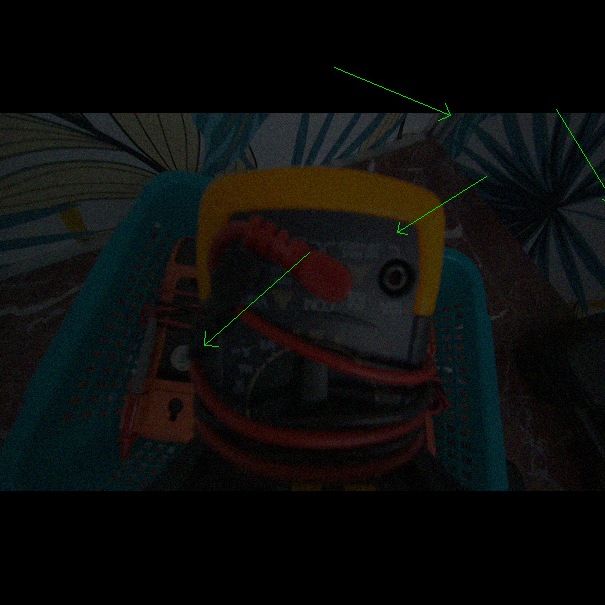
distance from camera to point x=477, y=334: 209 mm.
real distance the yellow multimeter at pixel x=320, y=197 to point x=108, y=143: 301 mm.
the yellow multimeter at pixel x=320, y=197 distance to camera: 56 mm.
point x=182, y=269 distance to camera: 192 mm.
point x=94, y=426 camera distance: 171 mm.
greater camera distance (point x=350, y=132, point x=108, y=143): Point x=350, y=132.
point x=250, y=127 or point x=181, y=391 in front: Point x=181, y=391.
